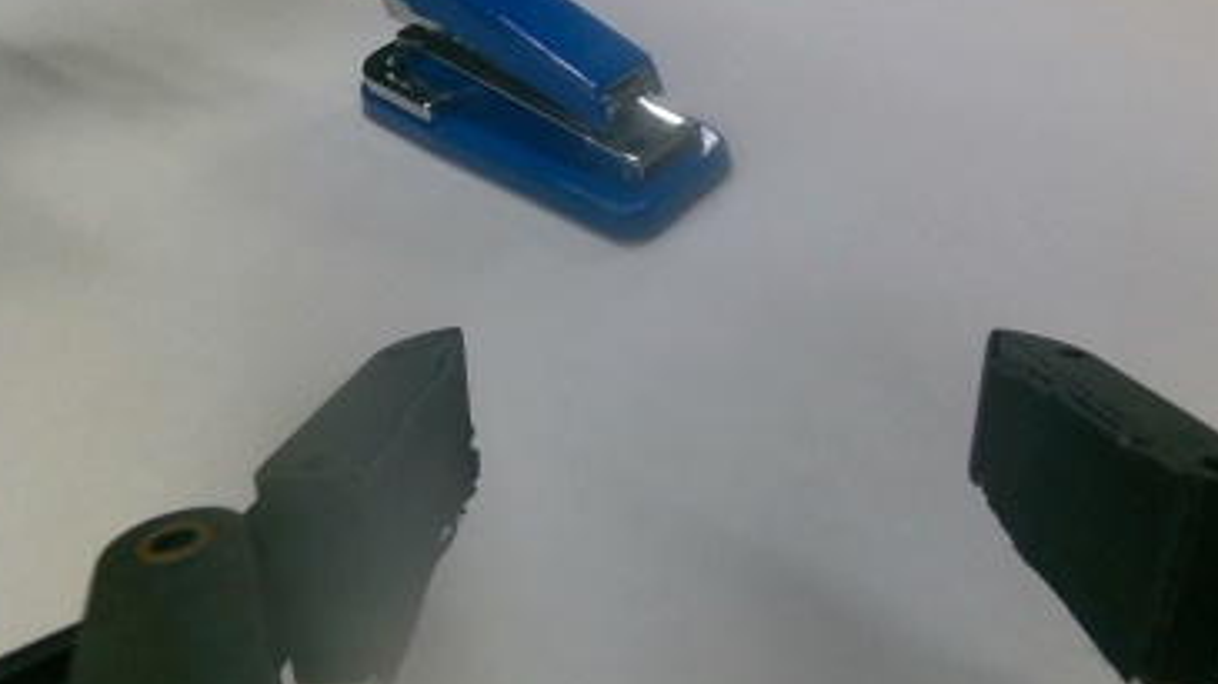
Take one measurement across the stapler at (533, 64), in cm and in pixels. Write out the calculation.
Actual size ≈ 5.5 cm
Edges: (478, 167), (568, 0)
Size in pixels = sqrt((568 - 478)^2 + (167 - 0)^2) = 190 px
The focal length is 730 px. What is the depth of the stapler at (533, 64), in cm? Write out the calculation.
Depth = focal length * actual size / size in pixels = 730 * 5.5 / 190 = 21.1 cm
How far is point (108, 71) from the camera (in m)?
0.290
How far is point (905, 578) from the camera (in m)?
0.136
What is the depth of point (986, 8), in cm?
28.0
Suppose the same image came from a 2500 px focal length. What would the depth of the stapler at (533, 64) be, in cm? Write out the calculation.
Depth = focal length * actual size / size in pixels = 2500 * 5.5 / 190 = 72.4 cm
